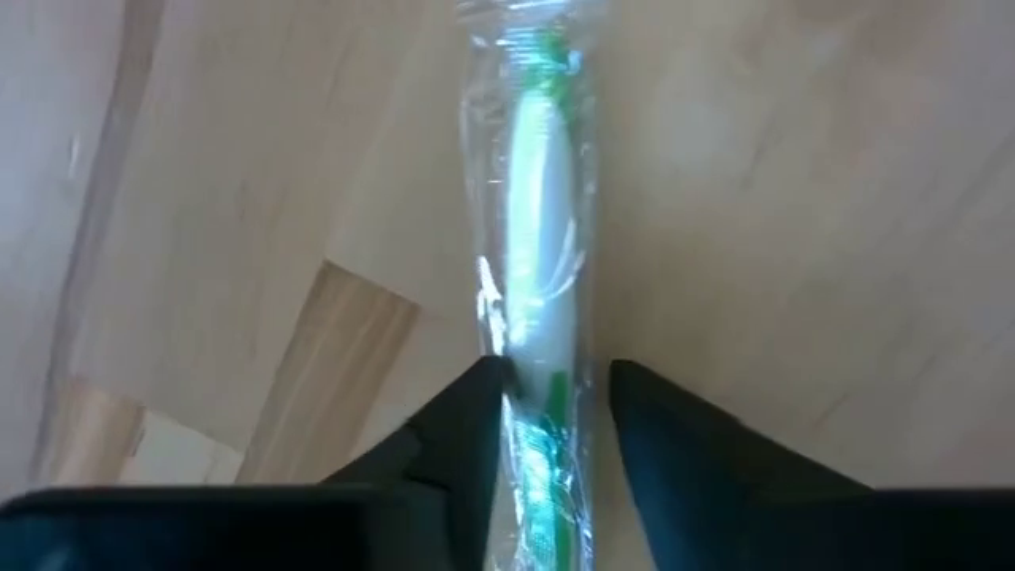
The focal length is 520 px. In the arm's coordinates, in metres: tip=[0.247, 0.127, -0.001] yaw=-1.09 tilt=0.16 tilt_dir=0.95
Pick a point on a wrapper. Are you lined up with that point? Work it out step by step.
Wrapper: at (527, 92)
Spot straight below the gripper: (559, 379)
Error right in the image: about -0.006 m
Error up in the image: about 0.056 m
Image right, in the arm's axes = (cos(yaw), sin(yaw)) = (cos(-1.09), sin(-1.09)) = (0.462, -0.887)
Image up, in the arm's axes = (-sin(yaw), cos(yaw)) = (0.887, 0.462)
Move = error right * image right + error up * image up = -0.006 * (0.462, -0.887) + 0.056 * (0.887, 0.462) = (0.047, 0.031) m
Target = tip + move = (0.247, 0.127) + (0.047, 0.031) = (0.294, 0.158) m
Length of the move = sqrt(0.047^2 + 0.031^2) = 0.056 m
Lined up (within 0.02 m)? 0.056 >= 0.02, so no
